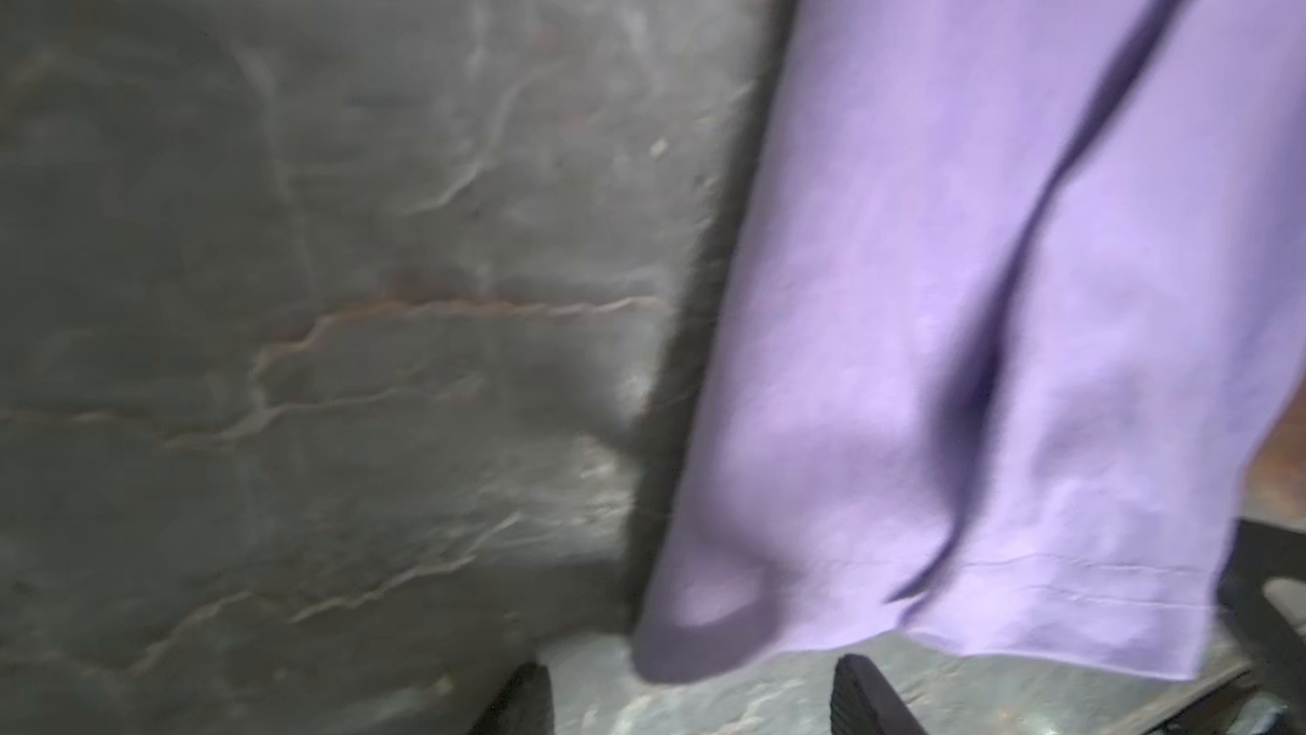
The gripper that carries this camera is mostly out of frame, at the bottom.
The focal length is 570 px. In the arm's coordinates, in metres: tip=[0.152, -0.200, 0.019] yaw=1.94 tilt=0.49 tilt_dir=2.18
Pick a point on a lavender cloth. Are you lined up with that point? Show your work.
Lavender cloth: pixel (1053, 218)
Spot straight below the gripper: (674, 683)
Offset right in the image ≈ 0.067 m
Offset up in the image ≈ 0.072 m
Image right, in the arm's axes = (cos(yaw), sin(yaw)) = (cos(1.94), sin(1.94)) = (-0.361, 0.933)
Image up, in the arm's axes = (-sin(yaw), cos(yaw)) = (-0.933, -0.361)
Move = offset right × image right + offset up × image up = 0.067 × (-0.361, 0.933) + 0.072 × (-0.933, -0.361) = (-0.091, 0.037) m
Target = tip + move = (0.152, -0.200) + (-0.091, 0.037) = (0.061, -0.163) m
Distance to move = √((-0.091)² + 0.037²) = 0.098 m
Lined up (within 0.02 m)? 0.098 ≥ 0.02, so no
